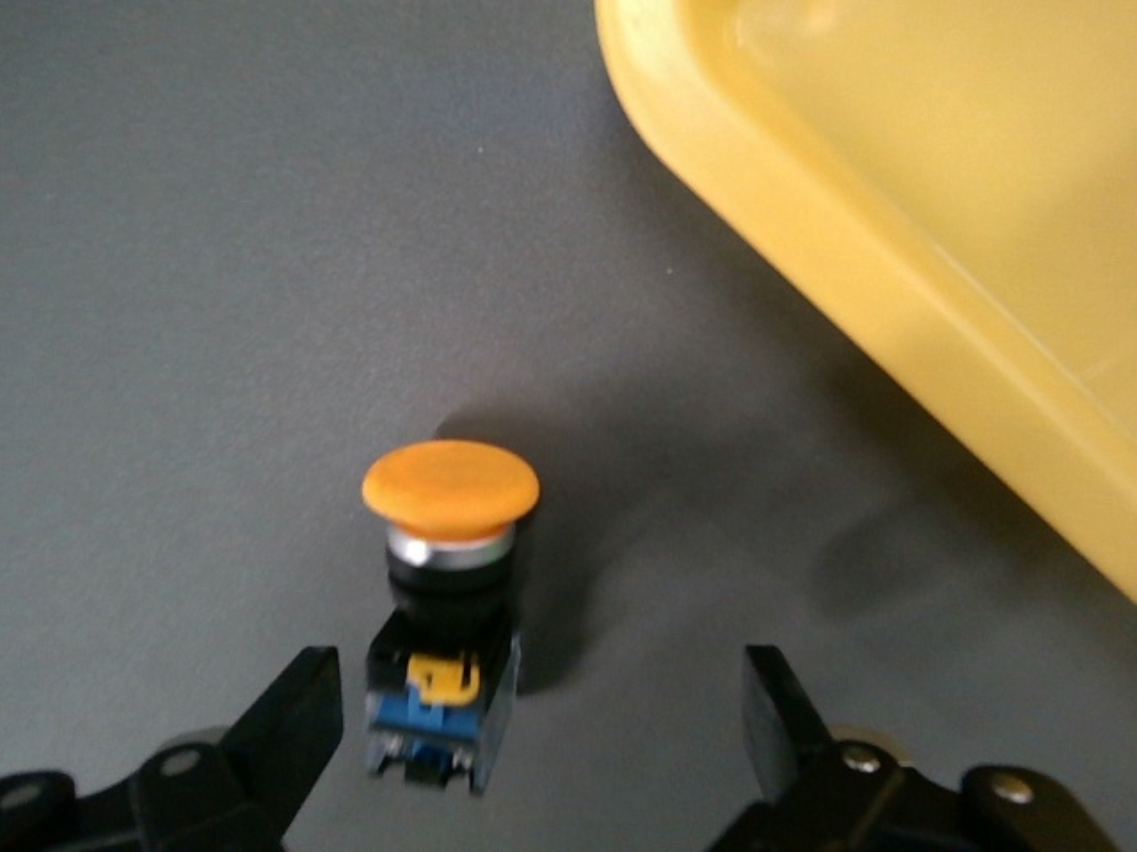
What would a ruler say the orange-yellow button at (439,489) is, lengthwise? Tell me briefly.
3.9 cm or so.

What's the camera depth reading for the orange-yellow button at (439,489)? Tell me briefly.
14.9 cm.

